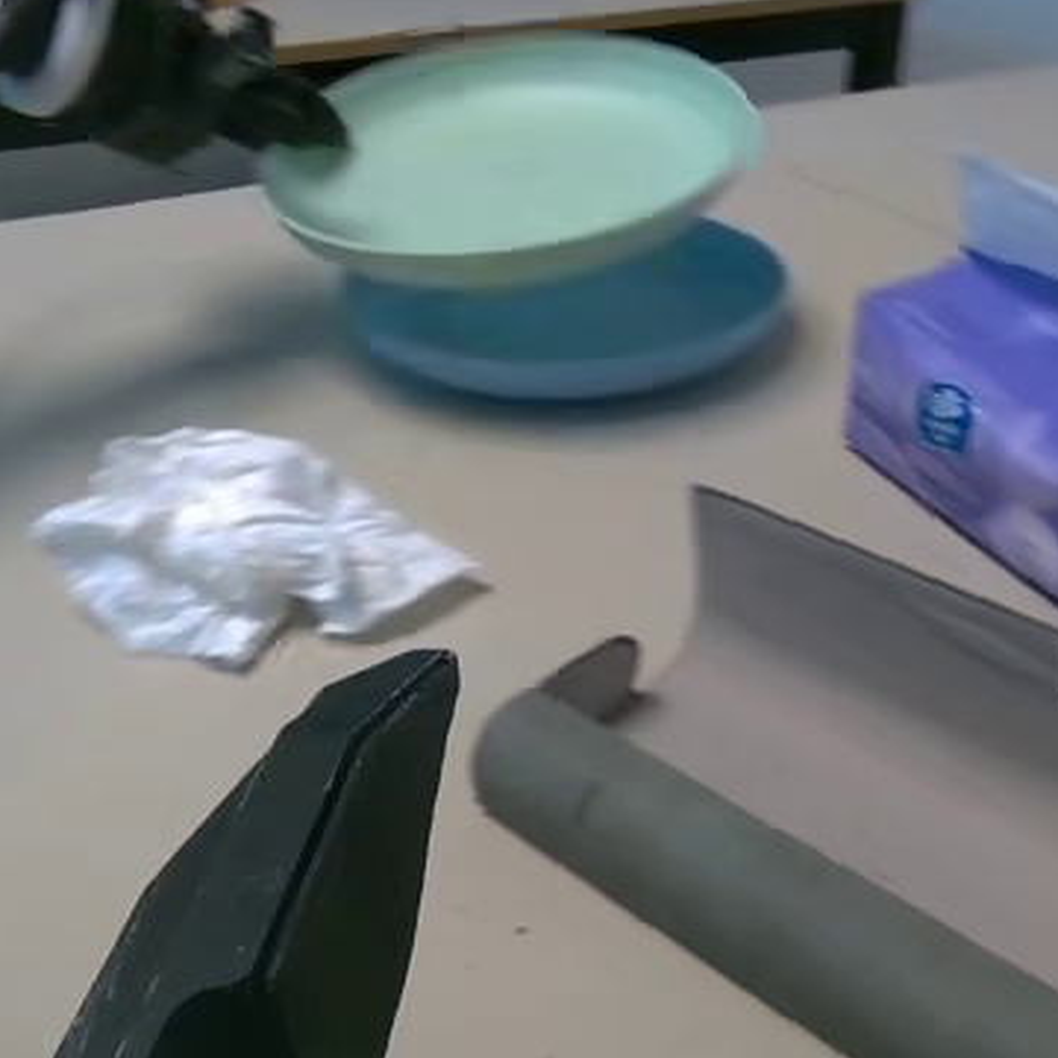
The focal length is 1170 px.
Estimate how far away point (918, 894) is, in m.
0.247
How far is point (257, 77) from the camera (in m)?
0.421
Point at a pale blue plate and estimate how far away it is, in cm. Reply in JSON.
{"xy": [568, 315], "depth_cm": 49.8}
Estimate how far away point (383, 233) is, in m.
0.449
